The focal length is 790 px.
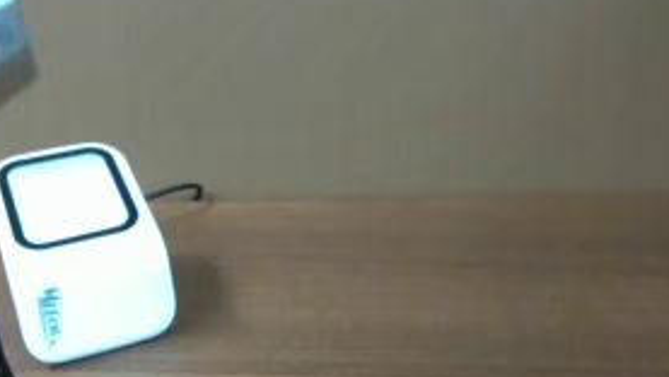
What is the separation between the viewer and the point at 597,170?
0.624 meters

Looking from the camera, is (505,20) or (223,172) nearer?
(505,20)

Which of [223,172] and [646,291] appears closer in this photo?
[646,291]

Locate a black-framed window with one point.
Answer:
(66, 206)

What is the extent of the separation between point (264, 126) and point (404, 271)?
16.9 centimetres

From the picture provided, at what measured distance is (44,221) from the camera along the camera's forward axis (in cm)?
44.9

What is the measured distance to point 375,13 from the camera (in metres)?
0.576

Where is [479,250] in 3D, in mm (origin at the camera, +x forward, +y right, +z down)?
(550, 100, 43)

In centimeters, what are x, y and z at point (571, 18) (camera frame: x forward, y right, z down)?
(57.6, 16.8, -12.1)

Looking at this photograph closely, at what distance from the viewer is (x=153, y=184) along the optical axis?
63.5cm

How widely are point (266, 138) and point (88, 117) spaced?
0.142 metres

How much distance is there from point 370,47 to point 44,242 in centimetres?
27.8

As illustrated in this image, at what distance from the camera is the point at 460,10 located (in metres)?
0.575

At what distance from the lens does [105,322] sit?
1.437ft

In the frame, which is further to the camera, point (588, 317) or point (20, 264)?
point (588, 317)

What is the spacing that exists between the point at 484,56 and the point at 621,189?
0.158m

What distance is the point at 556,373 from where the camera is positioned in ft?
1.385

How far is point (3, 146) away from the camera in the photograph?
0.623 metres
